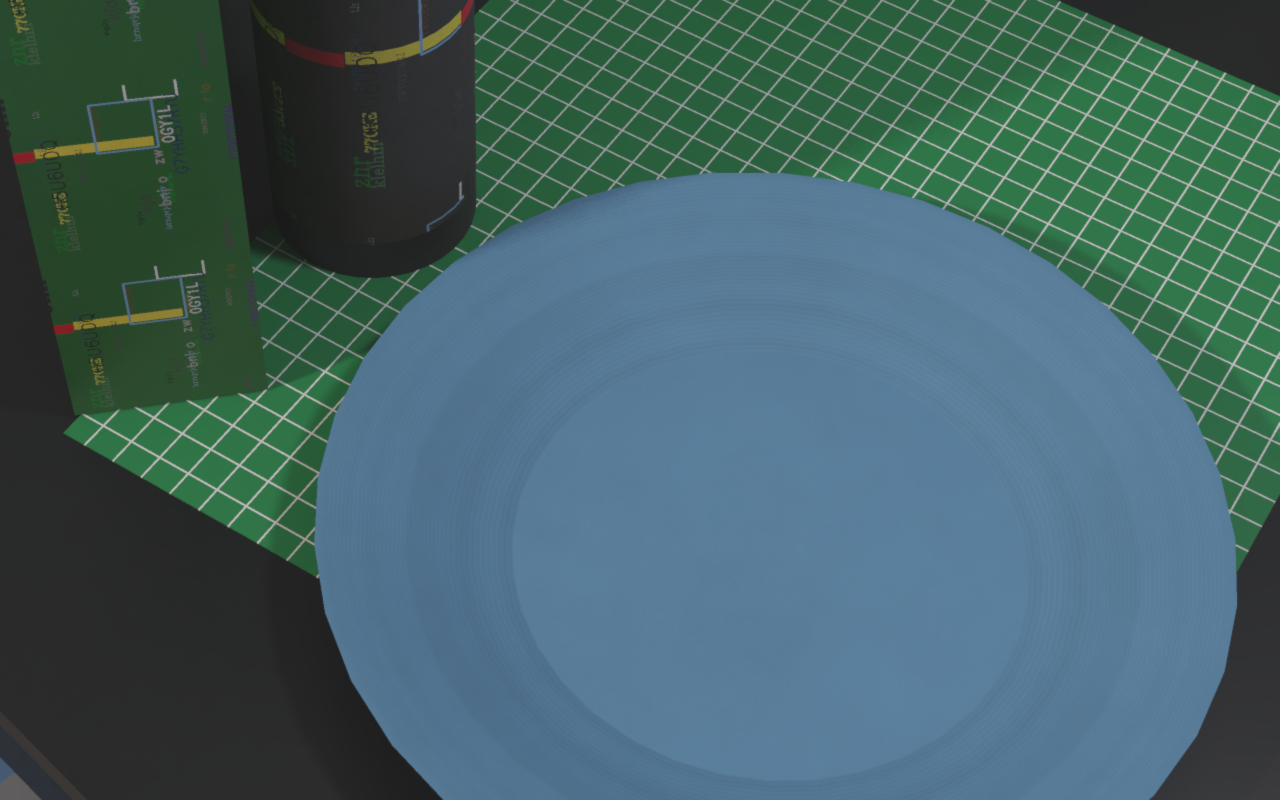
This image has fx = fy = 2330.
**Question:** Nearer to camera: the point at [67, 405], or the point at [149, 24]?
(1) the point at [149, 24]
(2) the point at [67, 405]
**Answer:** 1

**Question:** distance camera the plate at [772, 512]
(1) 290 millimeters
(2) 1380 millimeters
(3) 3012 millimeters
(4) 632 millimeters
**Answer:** 4

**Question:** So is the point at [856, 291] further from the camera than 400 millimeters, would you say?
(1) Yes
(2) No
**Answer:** 1

